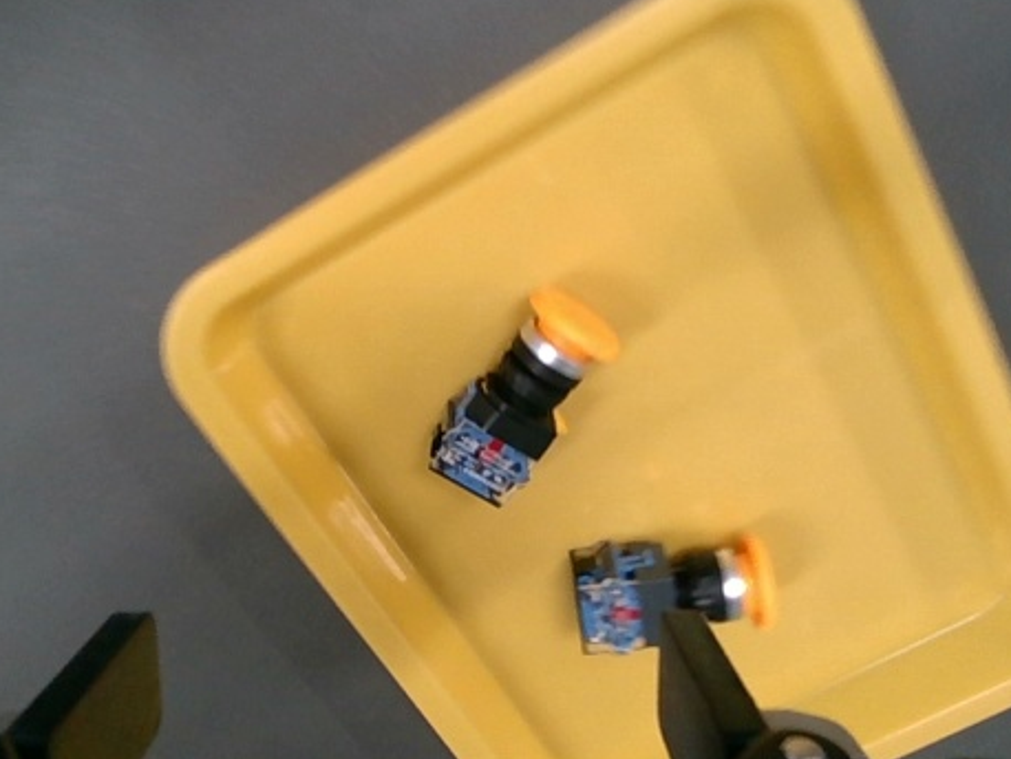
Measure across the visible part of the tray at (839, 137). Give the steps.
Physical span: about 26.9 cm
Edges: (364, 639), (968, 267)
Span in the image = sqrt((968 - 364)^2 + (639 - 267)^2) = 709 px
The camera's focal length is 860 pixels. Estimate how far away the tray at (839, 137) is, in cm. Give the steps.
Depth = focal length * physical span / span in the image = 860 * 26.9 / 709 = 32.6 cm
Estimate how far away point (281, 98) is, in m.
0.306
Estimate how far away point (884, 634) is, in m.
0.382
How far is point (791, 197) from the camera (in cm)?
31.9
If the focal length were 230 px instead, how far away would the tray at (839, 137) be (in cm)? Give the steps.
Depth = focal length * physical span / span in the image = 230 * 26.9 / 709 = 8.7 cm
